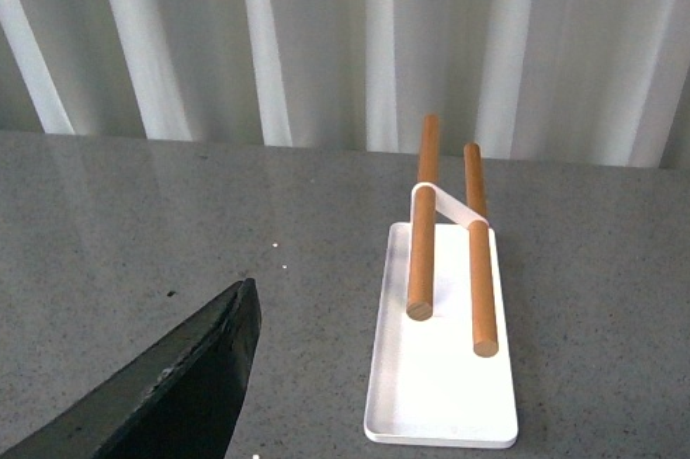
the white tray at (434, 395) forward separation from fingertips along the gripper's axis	0.20 meters.
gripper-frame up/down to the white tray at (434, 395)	0.26 meters down.
